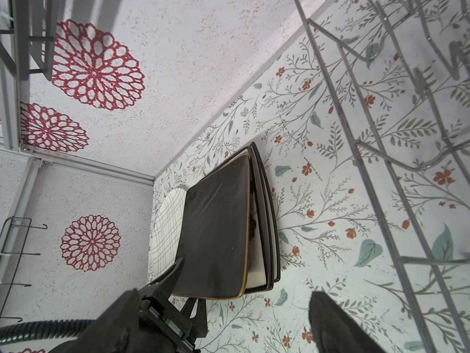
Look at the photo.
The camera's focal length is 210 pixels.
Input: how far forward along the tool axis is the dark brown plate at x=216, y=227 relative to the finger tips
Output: Looks like 22.4 centimeters.
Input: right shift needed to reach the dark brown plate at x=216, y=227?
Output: nope
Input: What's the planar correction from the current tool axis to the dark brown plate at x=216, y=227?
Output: Shift 1.1 centimeters left and 13.6 centimeters down.
